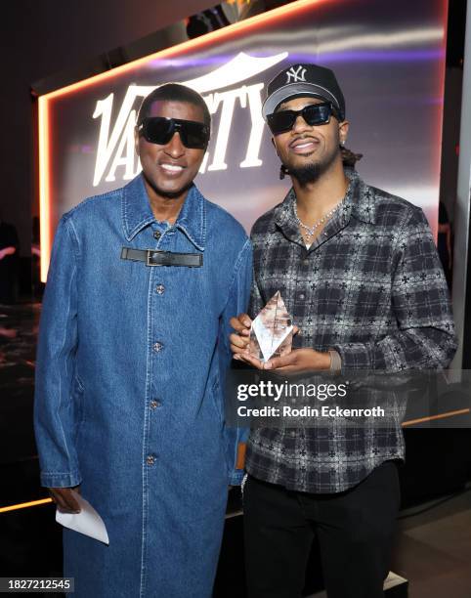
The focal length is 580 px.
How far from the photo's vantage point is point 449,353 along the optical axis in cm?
151

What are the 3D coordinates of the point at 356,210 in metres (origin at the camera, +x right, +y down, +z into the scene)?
(0.33, -0.24, 1.59)

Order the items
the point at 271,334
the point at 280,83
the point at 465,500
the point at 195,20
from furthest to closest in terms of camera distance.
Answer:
1. the point at 195,20
2. the point at 465,500
3. the point at 280,83
4. the point at 271,334

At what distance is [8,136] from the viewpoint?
11211mm

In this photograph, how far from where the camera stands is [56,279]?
1431 mm

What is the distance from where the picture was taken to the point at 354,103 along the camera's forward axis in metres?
3.47

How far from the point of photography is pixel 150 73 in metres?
6.00

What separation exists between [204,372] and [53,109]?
7.78 m

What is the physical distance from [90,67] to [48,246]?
275 cm

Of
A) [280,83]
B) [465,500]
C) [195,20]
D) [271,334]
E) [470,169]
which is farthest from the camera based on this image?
[195,20]

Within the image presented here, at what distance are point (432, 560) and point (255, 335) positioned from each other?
214 cm

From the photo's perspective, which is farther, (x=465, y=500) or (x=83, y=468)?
(x=465, y=500)

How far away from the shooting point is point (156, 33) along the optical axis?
582 cm

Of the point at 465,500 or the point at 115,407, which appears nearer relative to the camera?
the point at 115,407

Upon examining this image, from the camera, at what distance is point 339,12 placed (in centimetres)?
355

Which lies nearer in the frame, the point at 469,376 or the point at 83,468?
the point at 83,468

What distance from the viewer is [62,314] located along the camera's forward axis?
4.69 feet

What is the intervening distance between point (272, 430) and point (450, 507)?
237 cm

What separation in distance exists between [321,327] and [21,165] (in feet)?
35.9

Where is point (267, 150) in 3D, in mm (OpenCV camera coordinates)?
(238, -1108, 4324)

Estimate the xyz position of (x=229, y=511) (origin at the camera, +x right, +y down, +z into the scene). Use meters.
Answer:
(-0.03, 0.93, 2.53)

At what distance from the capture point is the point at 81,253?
56.8 inches

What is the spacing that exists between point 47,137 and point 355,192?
7745 mm
